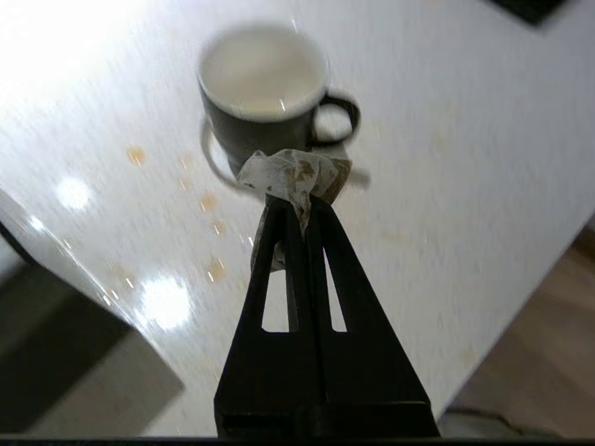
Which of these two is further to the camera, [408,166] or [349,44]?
[349,44]

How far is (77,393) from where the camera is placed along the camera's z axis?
264 millimetres

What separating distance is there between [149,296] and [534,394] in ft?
3.806

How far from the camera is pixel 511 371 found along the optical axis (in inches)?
43.98

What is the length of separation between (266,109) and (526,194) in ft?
0.799

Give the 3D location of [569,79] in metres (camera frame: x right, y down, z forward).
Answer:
(0.272, -0.144, 0.428)

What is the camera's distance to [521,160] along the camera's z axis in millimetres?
381

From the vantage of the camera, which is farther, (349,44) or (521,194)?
(349,44)

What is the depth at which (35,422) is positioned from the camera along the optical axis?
9.88 inches

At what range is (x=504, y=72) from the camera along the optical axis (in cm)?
42.4

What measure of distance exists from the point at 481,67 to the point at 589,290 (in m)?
1.108

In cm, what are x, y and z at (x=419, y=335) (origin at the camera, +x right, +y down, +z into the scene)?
(9.0, 8.4, 30.6)

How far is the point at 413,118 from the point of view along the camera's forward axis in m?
0.390

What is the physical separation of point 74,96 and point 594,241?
139.9 centimetres

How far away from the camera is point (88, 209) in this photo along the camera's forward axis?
319mm

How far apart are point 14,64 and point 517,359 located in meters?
1.271

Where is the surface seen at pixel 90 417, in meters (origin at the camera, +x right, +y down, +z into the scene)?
(-0.140, 0.132, 0.259)

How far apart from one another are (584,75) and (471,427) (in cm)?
69.4

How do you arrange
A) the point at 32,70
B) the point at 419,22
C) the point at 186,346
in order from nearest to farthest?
the point at 186,346, the point at 32,70, the point at 419,22

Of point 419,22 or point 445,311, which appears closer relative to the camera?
point 445,311

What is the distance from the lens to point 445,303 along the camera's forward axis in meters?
0.318

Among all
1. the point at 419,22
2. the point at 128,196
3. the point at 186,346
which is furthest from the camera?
the point at 419,22

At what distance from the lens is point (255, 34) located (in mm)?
290
